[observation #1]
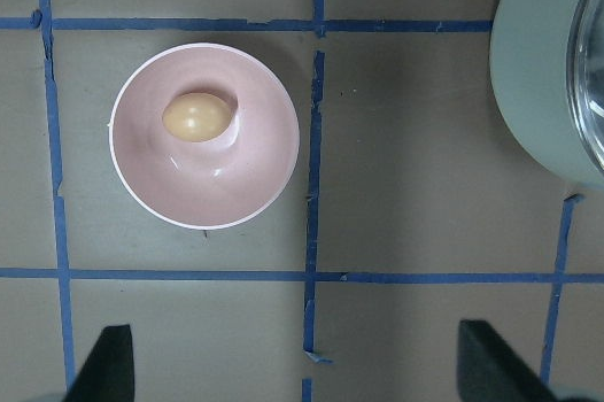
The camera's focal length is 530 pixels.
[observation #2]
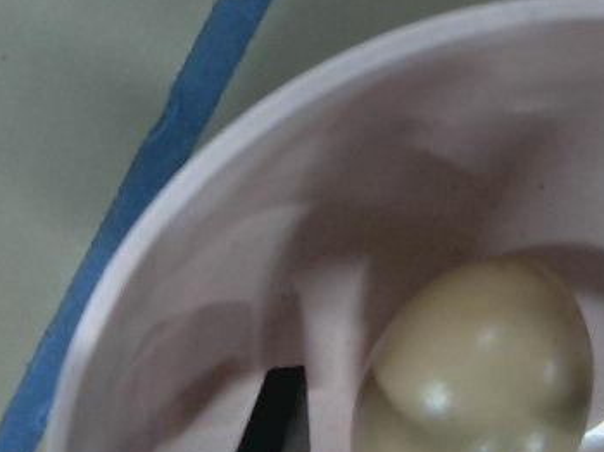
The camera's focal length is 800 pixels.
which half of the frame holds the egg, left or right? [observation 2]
Right.

